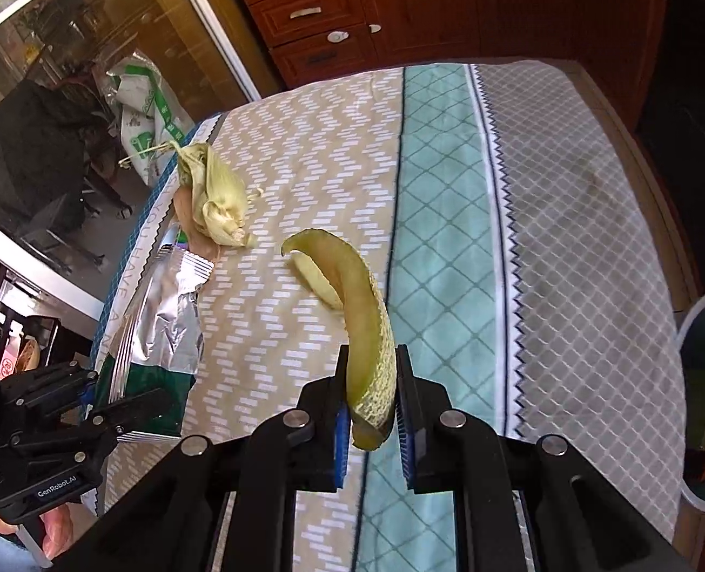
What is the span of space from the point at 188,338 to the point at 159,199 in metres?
0.323

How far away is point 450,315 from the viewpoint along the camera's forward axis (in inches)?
8.57

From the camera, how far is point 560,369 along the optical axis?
0.178 meters

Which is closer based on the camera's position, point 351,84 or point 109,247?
point 351,84

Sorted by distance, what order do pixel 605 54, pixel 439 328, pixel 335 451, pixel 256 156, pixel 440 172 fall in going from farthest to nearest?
pixel 605 54 > pixel 256 156 > pixel 440 172 > pixel 439 328 > pixel 335 451

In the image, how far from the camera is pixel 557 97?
27.8 centimetres

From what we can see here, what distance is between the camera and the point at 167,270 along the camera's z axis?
0.539 feet

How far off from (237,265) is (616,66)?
1.189 meters

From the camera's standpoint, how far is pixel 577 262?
0.202m

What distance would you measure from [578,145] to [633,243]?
114 millimetres

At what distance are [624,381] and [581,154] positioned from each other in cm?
20.5

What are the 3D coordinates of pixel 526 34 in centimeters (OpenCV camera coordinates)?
(63.8, -94.3, 84.8)

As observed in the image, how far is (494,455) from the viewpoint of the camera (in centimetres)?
6.1

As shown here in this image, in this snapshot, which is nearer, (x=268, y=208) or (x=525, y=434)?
(x=525, y=434)

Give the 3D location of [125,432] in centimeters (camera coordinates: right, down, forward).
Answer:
(-12.5, 8.1, 13.7)

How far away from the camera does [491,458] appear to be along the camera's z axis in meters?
0.060

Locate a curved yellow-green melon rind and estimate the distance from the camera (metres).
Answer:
[364,325], 0.100 metres

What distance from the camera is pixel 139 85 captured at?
2.426 feet
